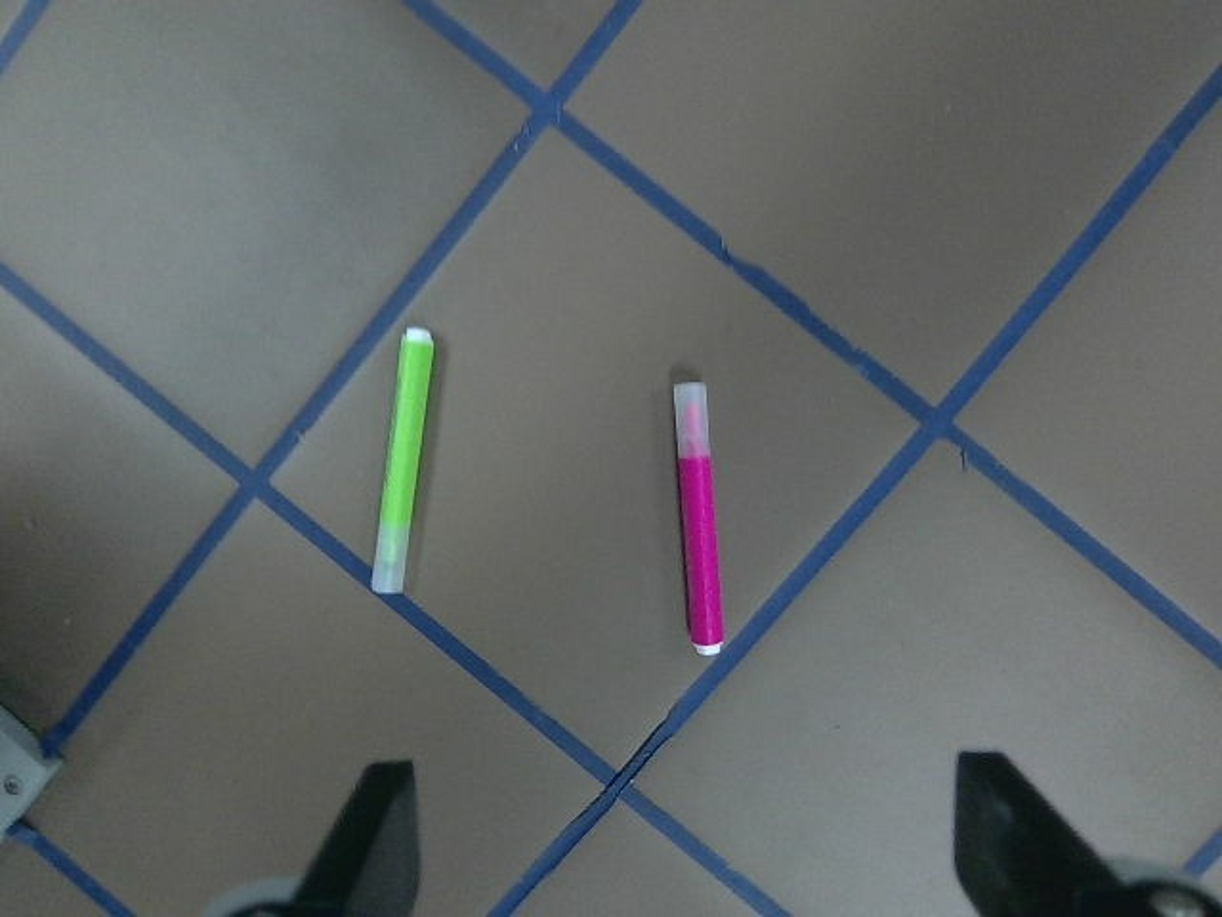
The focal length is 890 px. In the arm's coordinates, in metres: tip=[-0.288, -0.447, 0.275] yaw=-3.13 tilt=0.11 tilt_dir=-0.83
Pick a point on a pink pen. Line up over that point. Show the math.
Pink pen: pixel (697, 507)
Going straight down, the gripper lands at: (684, 562)
Error right in the image ≈ 0.006 m
Error up in the image ≈ 0.028 m
Image right, in the arm's axes = (cos(yaw), sin(yaw)) = (cos(-3.13), sin(-3.13)) = (-1.000, -0.012)
Image up, in the arm's axes = (-sin(yaw), cos(yaw)) = (0.012, -1.000)
Move = error right × image right + error up × image up = 0.006 × (-1.000, -0.012) + 0.028 × (0.012, -1.000) = (-0.006, -0.028) m
New position = tip + move = (-0.288, -0.447) + (-0.006, -0.028) = (-0.294, -0.475) m
Distance to move = √((-0.006)² + (-0.028)²) = 0.029 m
Already lined up (within 0.02 m)? 0.029 ≥ 0.02, so no
